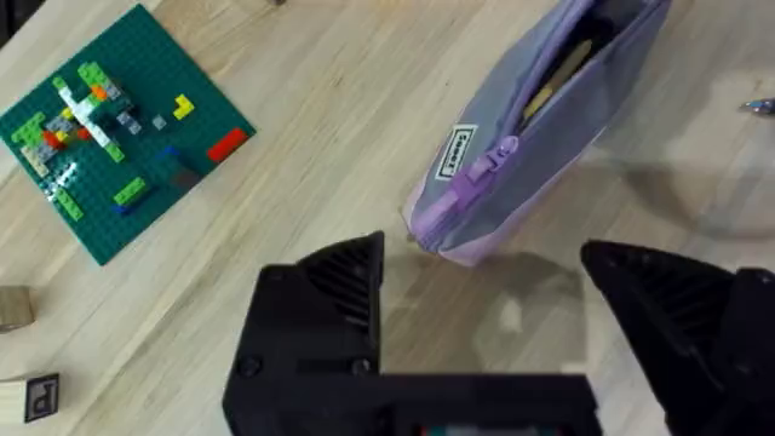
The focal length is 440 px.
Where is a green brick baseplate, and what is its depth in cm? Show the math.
Pixel: (115, 135)
Endpoints: (44, 196), (195, 64)
Apparent span = sqrt((195 - 44)^2 + (196 - 64)^2) = 201 px
Physical span: about 16.1 cm
Distance from the camera = focal length * physical span / apparent span = 440 * 16.1 / 201 = 35.2 cm
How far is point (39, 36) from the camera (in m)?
0.385
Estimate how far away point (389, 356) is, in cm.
32.1
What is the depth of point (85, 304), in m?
0.340
